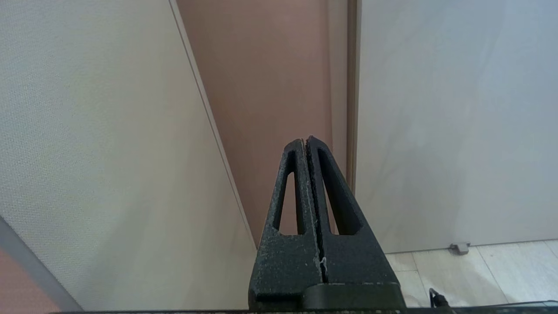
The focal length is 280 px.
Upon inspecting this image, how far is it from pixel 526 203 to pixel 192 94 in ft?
2.705

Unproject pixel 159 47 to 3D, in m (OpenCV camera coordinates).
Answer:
(-0.167, -0.159, 0.395)

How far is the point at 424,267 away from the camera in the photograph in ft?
2.585

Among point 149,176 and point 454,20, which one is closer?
point 149,176

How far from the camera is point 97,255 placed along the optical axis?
0.826 feet

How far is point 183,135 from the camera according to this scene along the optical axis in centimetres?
44.5

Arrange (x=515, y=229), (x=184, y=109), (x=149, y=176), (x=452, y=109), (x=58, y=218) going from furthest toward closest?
(x=515, y=229) > (x=452, y=109) > (x=184, y=109) > (x=149, y=176) > (x=58, y=218)

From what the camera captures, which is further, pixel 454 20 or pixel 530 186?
pixel 530 186

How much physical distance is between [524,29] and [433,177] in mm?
331

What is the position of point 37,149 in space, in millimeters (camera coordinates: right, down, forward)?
(-177, -9, 206)

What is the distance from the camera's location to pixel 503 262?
0.751 metres

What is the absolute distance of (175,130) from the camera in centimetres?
42.1

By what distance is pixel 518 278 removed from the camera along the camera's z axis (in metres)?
0.718

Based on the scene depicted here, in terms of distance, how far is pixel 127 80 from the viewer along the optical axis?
0.318 meters

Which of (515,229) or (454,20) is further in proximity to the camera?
(515,229)

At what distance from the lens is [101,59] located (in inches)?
11.02

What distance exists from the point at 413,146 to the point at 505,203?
310 millimetres

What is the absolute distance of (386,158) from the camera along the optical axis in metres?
0.653

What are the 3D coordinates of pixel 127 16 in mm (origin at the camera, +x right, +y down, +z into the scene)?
(-177, -169, 329)

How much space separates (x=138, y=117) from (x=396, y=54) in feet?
1.462

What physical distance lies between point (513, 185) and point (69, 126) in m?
0.858

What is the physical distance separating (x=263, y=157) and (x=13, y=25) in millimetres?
563

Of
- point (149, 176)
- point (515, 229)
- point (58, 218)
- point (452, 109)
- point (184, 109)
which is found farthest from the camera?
point (515, 229)
